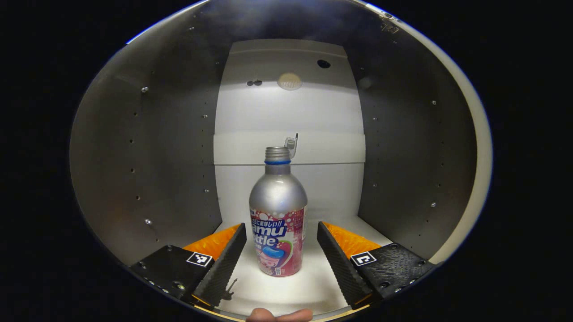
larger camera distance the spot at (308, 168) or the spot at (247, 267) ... the spot at (308, 168)
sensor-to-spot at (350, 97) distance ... 0.290 meters
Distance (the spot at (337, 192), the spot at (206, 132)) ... 0.310 meters
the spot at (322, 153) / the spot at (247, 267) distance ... 0.274 meters
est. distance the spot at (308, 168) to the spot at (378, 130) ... 0.171 meters
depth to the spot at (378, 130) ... 0.236 meters
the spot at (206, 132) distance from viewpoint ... 0.244 meters
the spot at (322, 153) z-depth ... 0.286 meters
